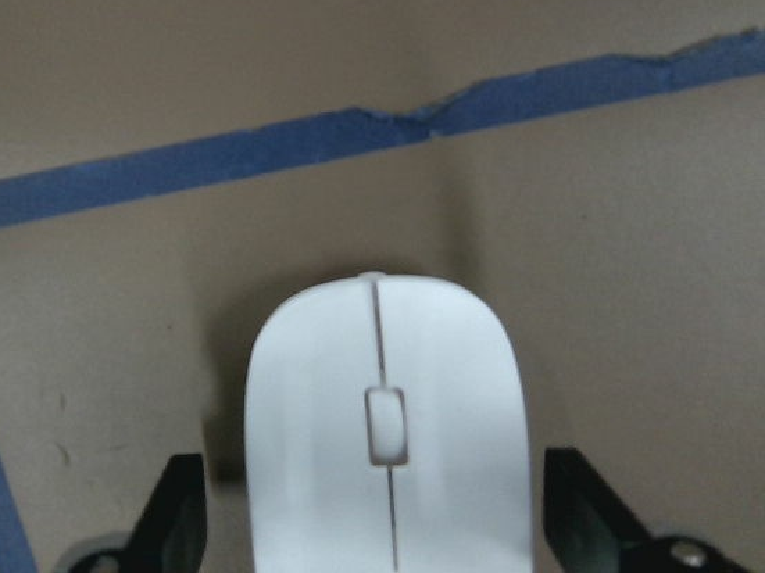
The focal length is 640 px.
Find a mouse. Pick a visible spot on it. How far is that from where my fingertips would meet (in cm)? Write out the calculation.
Where the fingertips would meet: at (372, 476), depth ≈ 16.0 cm
Mouse: at (386, 421), depth ≈ 12.6 cm
Forward = object depth − fingertip depth = 12.6 − 16.0 = -3.4 cm
Right of the fingertips ≈ 0.0 cm
Down from the fingertips ≈ -2.4 cm
Straight-line distance = √(forward² + right² + down²) = √((-3.4)² + 0.0² + (-2.4)²) = 4.2 cm
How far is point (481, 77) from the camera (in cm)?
13.3
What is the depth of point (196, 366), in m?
0.146
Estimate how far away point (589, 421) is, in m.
0.150
